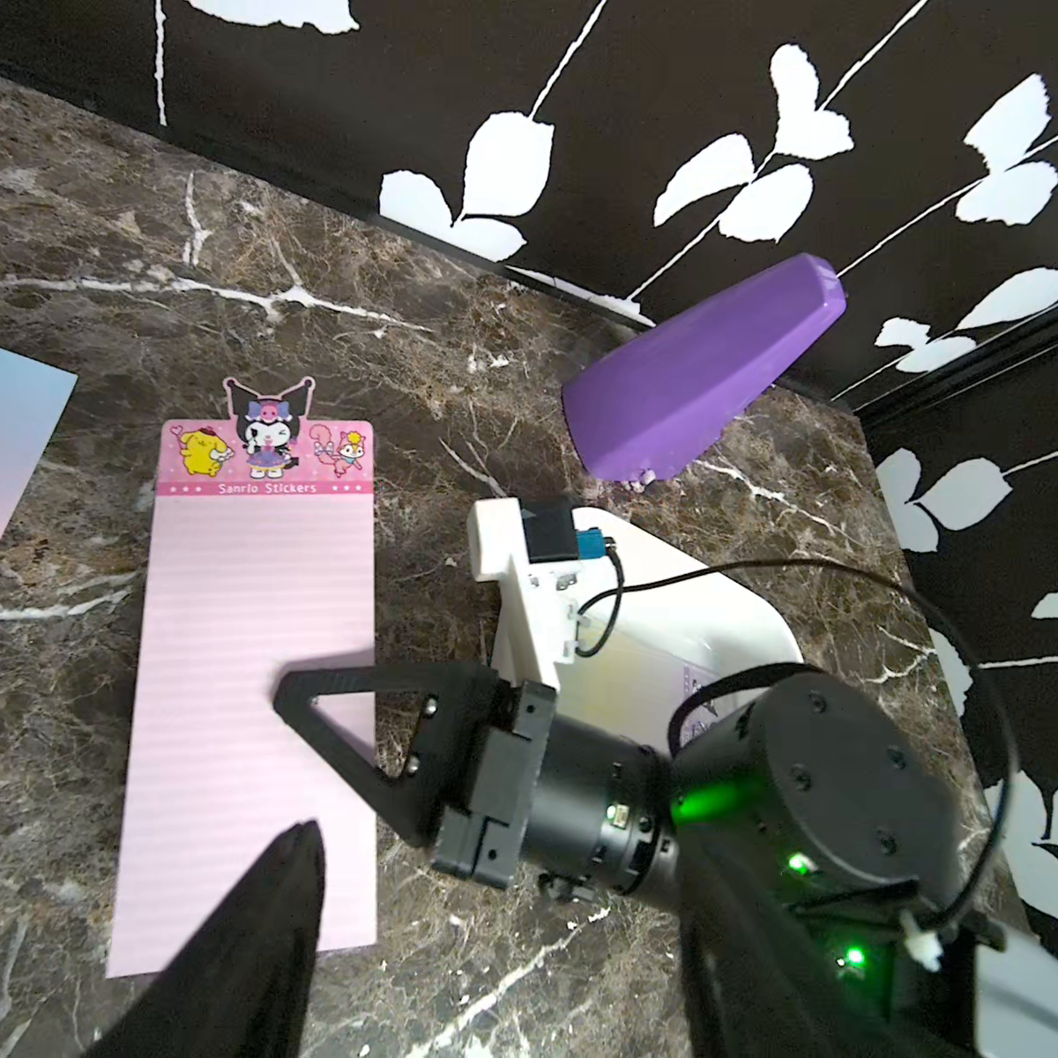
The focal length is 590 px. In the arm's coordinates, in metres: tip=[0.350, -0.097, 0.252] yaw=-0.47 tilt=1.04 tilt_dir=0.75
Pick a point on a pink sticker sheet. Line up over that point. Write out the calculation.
Pink sticker sheet: at (258, 642)
Where the gripper would land: (238, 843)
Error right in the picture ~ -0.005 m, ignoring height (the point only appears right of the landing spot because of the viewpoint)
Error up in the picture ~ 0.081 m
Picture right, in the arm's axes = (cos(yaw), sin(yaw)) = (cos(-0.47), sin(-0.47)) = (0.892, -0.453)
Picture up, in the arm's axes = (-sin(yaw), cos(yaw)) = (0.453, 0.892)
Move = error right * picture right + error up * picture up = -0.005 * (0.892, -0.453) + 0.081 * (0.453, 0.892) = (0.032, 0.075) m
Goal = tip + move = (0.350, -0.097) + (0.032, 0.075) = (0.382, -0.022) m
Length of the move = sqrt(0.032**2 + 0.075**2) = 0.082 m
Already lined up (within 0.02 m)? 0.082 >= 0.02, so no
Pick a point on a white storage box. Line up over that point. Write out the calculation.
White storage box: at (708, 631)
Where the gripper would land: (238, 843)
Error right in the picture ~ 0.319 m
Error up in the picture ~ 0.134 m
Picture right, in the arm's axes = (cos(yaw), sin(yaw)) = (cos(-0.47), sin(-0.47)) = (0.892, -0.453)
Picture up, in the arm's axes = (-sin(yaw), cos(yaw)) = (0.453, 0.892)
Move = error right * picture right + error up * picture up = 0.319 * (0.892, -0.453) + 0.134 * (0.453, 0.892) = (0.345, -0.025) m
Goal = tip + move = (0.350, -0.097) + (0.345, -0.025) = (0.695, -0.122) m
Length of the move = sqrt(0.345**2 + (-0.025)**2) = 0.346 m
Already lined up (within 0.02 m)? 0.346 >= 0.02, so no
